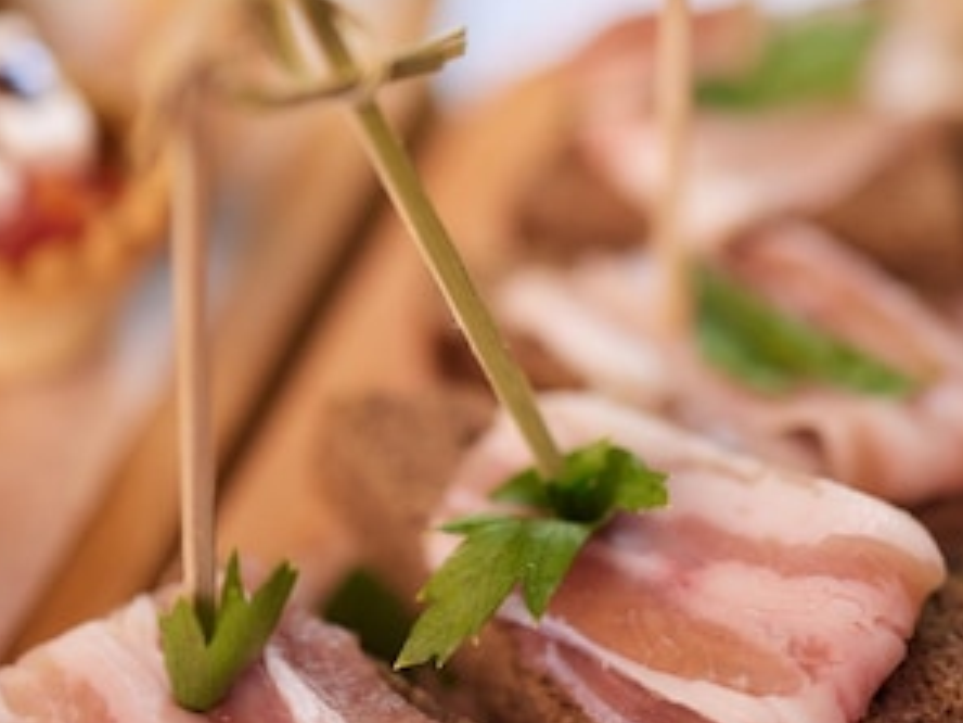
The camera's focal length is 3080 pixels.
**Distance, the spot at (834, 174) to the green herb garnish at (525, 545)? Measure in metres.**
Looks like 0.085m.

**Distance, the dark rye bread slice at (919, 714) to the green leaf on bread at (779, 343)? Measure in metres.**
Looks like 0.049m.

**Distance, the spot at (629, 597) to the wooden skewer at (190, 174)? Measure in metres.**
Looks like 0.064m.

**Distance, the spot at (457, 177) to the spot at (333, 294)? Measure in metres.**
Looks like 0.027m.

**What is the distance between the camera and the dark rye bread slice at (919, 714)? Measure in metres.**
It's about 0.276m away.

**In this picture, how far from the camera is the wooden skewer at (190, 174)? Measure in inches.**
It's 9.3in away.

